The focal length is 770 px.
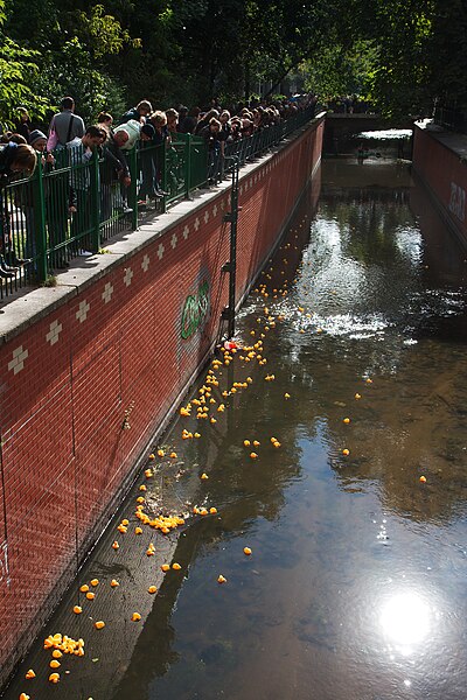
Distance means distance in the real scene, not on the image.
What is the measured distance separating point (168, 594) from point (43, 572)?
49.8 inches

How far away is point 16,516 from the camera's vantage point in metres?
6.06

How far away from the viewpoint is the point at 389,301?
57.8ft

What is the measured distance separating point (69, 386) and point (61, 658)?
233cm

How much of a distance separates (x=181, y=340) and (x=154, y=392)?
4.92ft

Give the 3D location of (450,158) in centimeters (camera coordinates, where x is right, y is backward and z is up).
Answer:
(811, -2880, 720)

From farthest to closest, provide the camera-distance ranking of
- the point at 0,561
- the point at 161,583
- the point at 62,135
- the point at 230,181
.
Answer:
1. the point at 230,181
2. the point at 62,135
3. the point at 161,583
4. the point at 0,561

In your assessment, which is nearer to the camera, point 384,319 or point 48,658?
point 48,658

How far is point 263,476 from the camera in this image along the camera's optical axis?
9570 millimetres

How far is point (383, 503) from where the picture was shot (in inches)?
353

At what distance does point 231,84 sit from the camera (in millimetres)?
39250

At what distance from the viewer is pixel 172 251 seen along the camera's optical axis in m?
10.4

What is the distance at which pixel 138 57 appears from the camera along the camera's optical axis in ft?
82.6

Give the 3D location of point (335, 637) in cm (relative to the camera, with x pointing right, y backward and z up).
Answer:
(89, -672, -252)

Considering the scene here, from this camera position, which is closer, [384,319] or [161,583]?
[161,583]

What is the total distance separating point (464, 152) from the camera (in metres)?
26.6

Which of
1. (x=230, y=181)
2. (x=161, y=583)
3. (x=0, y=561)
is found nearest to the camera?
(x=0, y=561)

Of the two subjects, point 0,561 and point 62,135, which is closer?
point 0,561

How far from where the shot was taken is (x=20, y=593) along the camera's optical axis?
6.19 metres

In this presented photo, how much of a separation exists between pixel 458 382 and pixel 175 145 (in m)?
5.97

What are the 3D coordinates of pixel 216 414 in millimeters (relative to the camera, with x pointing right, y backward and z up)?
(-250, -11336, -956)

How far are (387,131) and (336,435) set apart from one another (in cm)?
5140

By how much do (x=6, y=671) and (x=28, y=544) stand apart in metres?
0.97
